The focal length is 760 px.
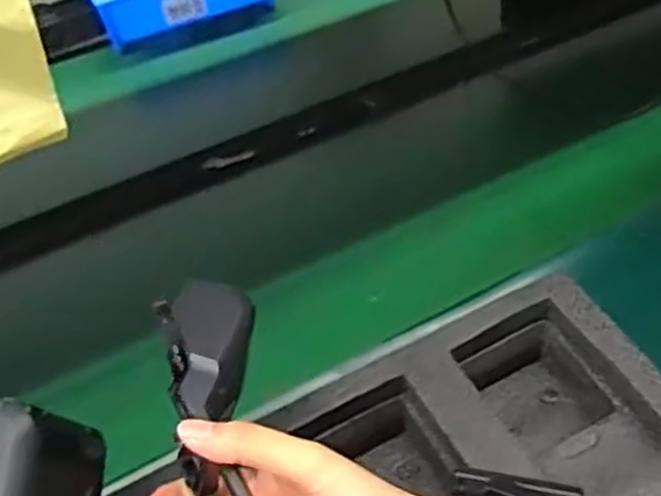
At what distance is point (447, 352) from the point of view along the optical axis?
483mm

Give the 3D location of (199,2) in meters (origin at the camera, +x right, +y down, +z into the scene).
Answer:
(-0.150, -0.291, 1.006)

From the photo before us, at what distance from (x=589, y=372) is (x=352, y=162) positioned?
468mm

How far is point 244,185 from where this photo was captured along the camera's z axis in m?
0.846

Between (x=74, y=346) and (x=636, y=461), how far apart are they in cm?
58.3

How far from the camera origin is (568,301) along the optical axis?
491 mm

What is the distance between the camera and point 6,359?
0.781 metres

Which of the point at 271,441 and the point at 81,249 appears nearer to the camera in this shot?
the point at 271,441

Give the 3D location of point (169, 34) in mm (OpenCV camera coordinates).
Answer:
(-187, -253, 1009)

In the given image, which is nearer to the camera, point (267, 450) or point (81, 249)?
point (267, 450)

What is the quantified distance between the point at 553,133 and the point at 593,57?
10.4 cm

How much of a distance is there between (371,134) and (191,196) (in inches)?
8.24

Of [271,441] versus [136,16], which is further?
[136,16]

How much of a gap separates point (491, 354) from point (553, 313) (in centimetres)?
5.2

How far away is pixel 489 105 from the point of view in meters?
0.924

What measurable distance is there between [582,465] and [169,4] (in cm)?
77.2

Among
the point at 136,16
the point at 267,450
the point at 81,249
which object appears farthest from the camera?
the point at 136,16

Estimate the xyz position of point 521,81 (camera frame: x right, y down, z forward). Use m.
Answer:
(0.232, -0.198, 0.921)

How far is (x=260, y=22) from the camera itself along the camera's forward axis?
1.043 metres

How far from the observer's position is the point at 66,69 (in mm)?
1036

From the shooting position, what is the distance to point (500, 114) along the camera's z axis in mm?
941

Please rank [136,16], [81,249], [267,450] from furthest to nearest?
1. [136,16]
2. [81,249]
3. [267,450]

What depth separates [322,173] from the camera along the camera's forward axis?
877 millimetres
